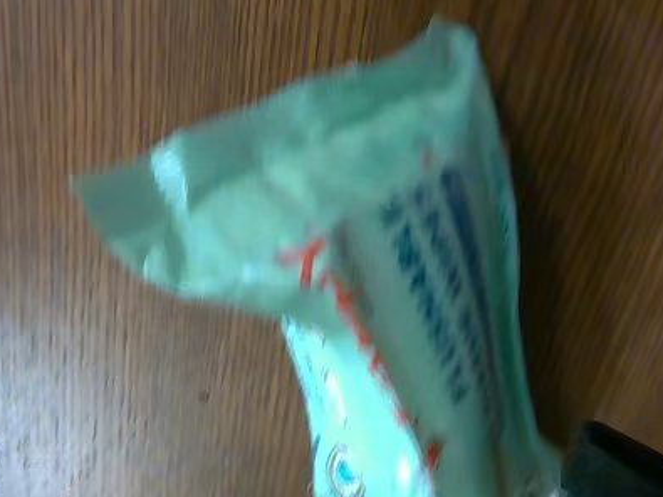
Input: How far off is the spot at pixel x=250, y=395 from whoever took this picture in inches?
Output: 5.6 in
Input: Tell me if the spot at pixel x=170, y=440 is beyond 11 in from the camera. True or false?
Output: false
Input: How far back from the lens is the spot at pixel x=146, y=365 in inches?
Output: 5.6 in
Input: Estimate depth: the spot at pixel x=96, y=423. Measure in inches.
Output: 5.8 in
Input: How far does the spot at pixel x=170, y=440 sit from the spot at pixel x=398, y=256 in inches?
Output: 3.9 in
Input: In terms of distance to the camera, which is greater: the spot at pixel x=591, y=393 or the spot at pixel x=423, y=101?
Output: the spot at pixel x=591, y=393
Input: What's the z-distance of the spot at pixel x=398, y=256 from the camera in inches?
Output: 3.3 in
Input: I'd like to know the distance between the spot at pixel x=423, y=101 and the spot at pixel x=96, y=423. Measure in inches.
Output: 4.8 in
